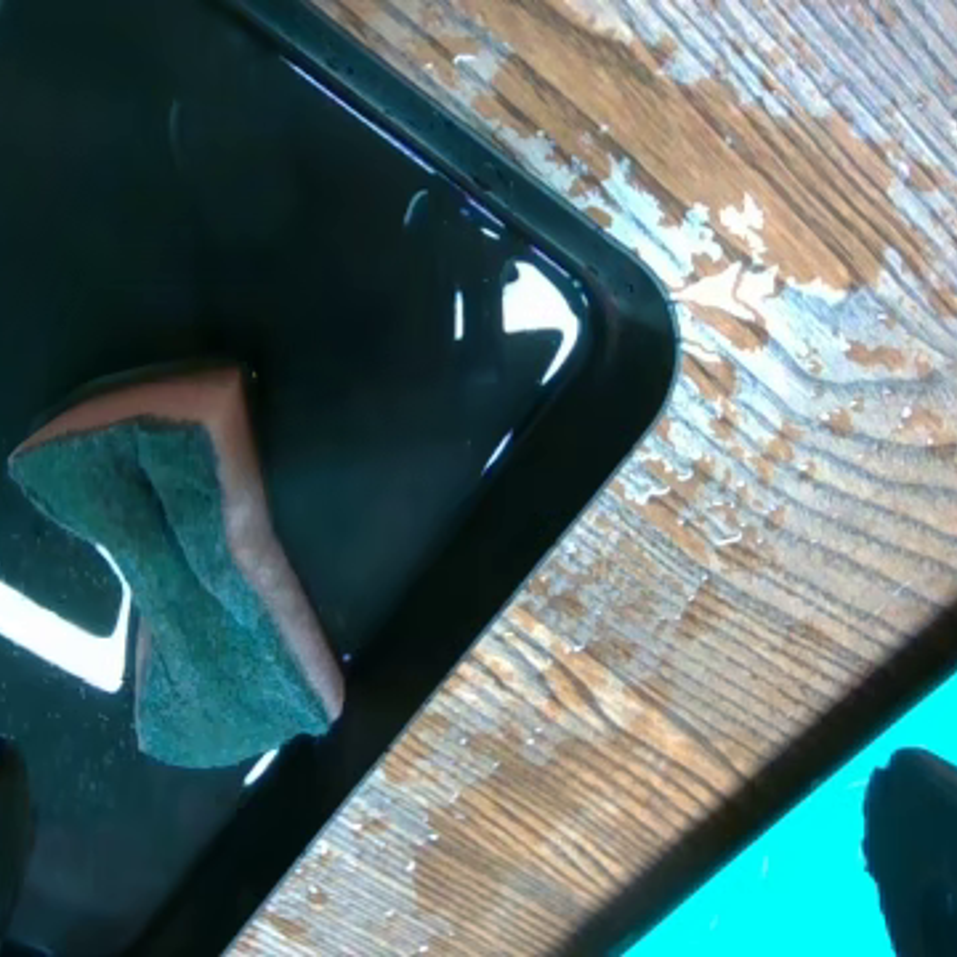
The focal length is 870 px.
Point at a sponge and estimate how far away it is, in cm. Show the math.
Position in the image: (198, 599)
Opposite edges: (112, 380), (238, 764)
Span in the image = √((238 - 112)² + (764 - 380)²) = 404 px
Actual span ≈ 9.8 cm
Depth = focal length · actual span / span in the image = 870 · 9.8 / 404 = 21.1 cm
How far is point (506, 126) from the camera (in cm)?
19.6
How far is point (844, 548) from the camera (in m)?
0.24
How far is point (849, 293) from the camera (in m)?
0.22
